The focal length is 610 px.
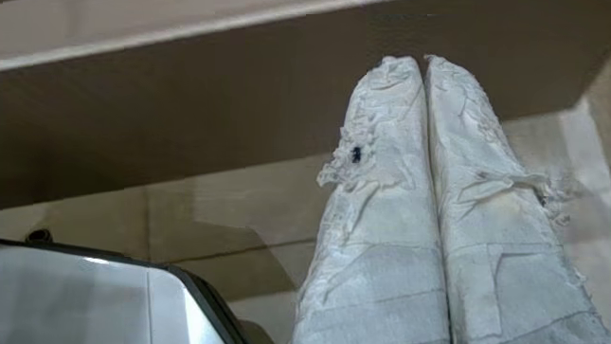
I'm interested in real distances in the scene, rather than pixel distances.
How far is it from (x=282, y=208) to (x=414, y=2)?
497mm

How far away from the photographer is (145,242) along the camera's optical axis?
31.41 inches

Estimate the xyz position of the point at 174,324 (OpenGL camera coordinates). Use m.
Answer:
(-0.103, -0.121, -0.517)

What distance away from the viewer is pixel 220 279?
76.9 cm

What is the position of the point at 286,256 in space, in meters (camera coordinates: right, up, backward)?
(-0.021, -0.100, -0.759)

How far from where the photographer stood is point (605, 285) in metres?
0.68

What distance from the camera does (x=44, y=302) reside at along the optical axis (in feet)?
1.74

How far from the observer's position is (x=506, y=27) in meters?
0.34

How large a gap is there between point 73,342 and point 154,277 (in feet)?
0.26

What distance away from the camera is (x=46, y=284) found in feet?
1.75

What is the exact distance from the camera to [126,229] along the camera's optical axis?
80.8 centimetres

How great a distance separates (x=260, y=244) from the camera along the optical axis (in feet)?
2.52

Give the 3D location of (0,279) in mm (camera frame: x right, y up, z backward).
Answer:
(-251, -87, -544)

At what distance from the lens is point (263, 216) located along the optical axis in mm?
777
